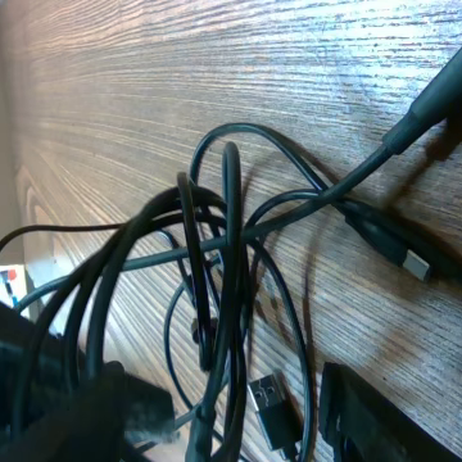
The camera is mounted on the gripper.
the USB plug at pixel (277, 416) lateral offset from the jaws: Right 2.0 cm
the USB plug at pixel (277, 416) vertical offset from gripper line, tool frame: Down 7.3 cm
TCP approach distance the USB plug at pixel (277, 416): 5.5 cm
